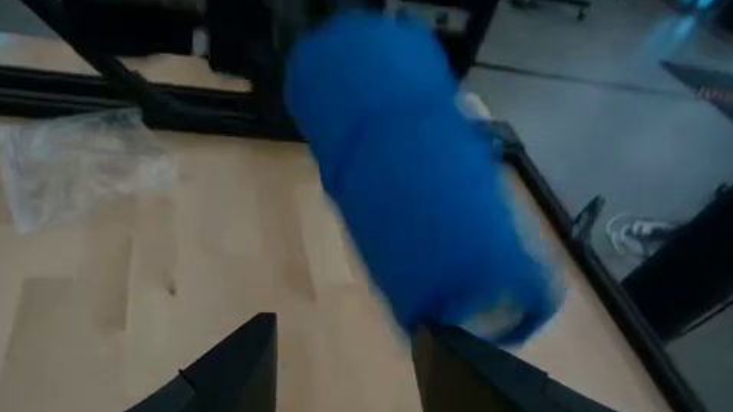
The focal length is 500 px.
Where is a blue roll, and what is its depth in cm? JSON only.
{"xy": [419, 184], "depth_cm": 12.2}
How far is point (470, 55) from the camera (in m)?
0.25
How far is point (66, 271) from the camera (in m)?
0.44
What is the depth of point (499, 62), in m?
3.10
